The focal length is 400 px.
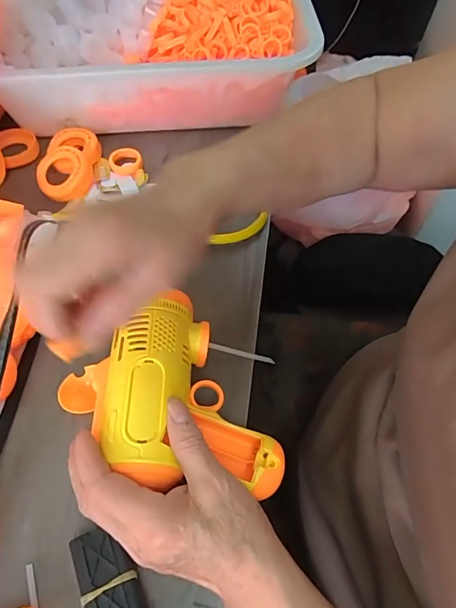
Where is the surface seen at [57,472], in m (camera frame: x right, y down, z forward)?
(-0.121, 0.119, 0.270)

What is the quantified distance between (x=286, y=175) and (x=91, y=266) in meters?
0.15

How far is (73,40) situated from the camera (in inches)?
17.82

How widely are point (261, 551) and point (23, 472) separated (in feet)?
0.57

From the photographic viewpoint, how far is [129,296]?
0.21 m

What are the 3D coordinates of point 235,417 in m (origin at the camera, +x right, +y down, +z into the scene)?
(0.005, 0.091, 0.310)

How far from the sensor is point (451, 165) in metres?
0.28

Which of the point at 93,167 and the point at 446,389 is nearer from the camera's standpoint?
the point at 446,389

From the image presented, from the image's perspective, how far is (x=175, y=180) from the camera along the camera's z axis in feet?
0.72

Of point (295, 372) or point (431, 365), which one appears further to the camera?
point (295, 372)

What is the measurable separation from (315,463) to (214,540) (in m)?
0.16

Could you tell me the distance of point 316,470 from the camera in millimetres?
331

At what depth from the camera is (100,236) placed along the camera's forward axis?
0.19 metres

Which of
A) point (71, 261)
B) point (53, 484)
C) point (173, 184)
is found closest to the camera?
point (71, 261)

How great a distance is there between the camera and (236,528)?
207mm

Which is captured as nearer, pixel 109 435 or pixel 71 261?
pixel 71 261

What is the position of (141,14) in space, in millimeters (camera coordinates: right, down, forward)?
(-102, -331, 479)

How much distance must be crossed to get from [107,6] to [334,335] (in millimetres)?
446

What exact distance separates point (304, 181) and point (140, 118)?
25.8 centimetres

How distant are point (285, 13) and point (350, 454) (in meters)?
0.46

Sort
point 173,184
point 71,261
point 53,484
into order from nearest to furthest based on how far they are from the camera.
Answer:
point 71,261
point 173,184
point 53,484

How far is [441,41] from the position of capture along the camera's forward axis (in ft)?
2.80

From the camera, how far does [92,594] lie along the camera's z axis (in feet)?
0.71
